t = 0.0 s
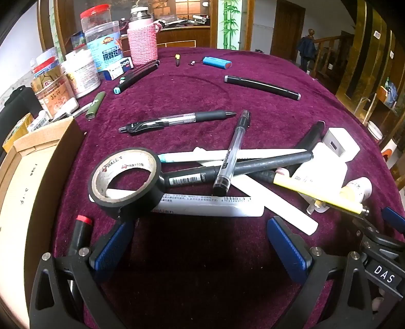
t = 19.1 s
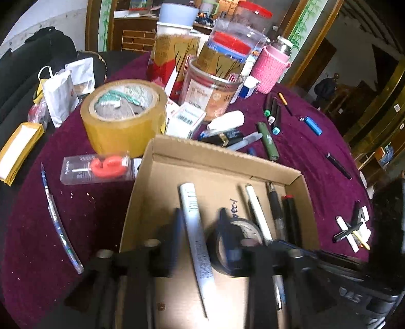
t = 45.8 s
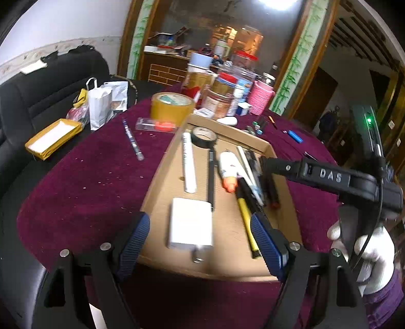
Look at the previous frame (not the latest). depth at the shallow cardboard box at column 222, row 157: 17.0 centimeters.
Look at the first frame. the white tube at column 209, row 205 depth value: 10.4 centimeters.
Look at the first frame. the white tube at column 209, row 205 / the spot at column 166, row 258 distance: 4.8 centimeters.
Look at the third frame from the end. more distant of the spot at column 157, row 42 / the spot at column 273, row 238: The spot at column 157, row 42.
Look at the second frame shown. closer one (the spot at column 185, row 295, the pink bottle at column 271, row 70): The spot at column 185, row 295.
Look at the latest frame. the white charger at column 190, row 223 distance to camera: 16.0 centimeters.
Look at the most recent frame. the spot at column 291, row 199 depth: 22.4 centimeters.
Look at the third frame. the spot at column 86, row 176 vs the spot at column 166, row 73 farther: The spot at column 166, row 73.
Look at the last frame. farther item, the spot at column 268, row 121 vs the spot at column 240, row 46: The spot at column 240, row 46.
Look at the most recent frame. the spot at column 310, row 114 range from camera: 394.6 centimeters.
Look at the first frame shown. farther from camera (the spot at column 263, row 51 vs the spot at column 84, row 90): The spot at column 263, row 51.
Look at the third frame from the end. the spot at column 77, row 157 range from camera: 15.0 centimeters.
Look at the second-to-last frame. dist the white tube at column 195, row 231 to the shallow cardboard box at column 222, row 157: 8.2 centimeters.
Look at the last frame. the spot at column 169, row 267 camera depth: 11.0 centimeters.
